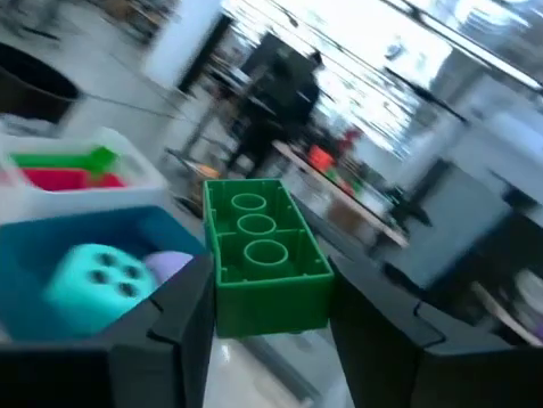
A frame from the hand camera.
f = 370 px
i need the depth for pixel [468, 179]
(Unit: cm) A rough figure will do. 382 cm
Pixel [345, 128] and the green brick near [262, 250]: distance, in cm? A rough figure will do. 433 cm
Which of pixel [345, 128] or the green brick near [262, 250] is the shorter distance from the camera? the green brick near [262, 250]
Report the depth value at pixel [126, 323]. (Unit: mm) 62 mm
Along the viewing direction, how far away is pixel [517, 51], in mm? 3714 mm
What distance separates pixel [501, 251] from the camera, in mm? 3535 mm
